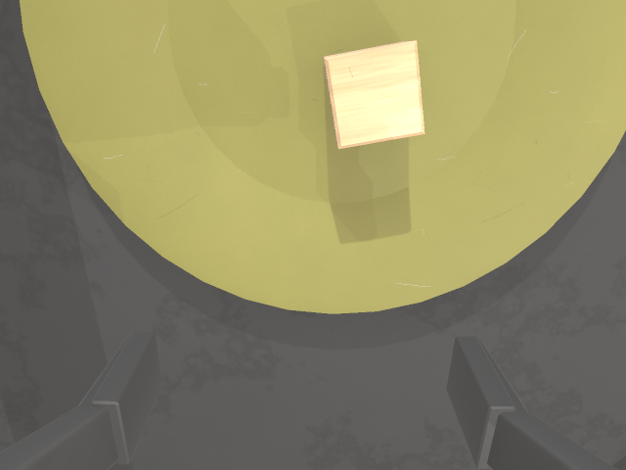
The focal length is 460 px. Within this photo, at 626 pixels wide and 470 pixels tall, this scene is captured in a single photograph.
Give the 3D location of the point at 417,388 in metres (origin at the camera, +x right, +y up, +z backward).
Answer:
(0.052, -0.077, -0.231)

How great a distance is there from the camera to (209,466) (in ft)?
0.825

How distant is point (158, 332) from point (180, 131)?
9.8 cm

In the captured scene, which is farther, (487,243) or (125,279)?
(125,279)

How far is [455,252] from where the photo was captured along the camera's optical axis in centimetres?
19.0

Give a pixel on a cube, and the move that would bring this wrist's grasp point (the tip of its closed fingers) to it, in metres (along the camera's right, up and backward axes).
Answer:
(375, 94), offset (0.022, 0.085, -0.001)

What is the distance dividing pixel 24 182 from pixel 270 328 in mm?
123

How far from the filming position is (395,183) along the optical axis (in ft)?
0.616

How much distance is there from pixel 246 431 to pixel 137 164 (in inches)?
5.85

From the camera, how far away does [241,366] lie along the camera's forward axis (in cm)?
22.7

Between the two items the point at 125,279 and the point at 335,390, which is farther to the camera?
the point at 335,390

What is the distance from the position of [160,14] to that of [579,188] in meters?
0.168

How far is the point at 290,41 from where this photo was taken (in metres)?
0.168

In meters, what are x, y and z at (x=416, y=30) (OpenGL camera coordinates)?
(0.037, 0.073, -0.166)

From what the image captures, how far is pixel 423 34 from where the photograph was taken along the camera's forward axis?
16.7cm

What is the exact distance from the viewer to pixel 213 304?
214 mm

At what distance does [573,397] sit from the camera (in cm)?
23.3

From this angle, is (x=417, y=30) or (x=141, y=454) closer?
(x=417, y=30)

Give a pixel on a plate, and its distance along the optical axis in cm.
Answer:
(267, 162), 18.5 cm
